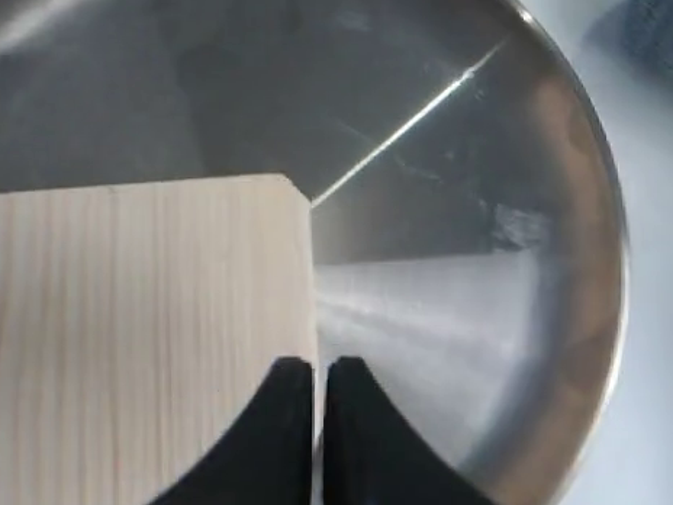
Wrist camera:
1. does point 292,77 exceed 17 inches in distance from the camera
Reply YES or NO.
NO
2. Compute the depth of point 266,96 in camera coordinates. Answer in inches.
10.0 inches
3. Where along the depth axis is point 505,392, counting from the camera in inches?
9.3 inches
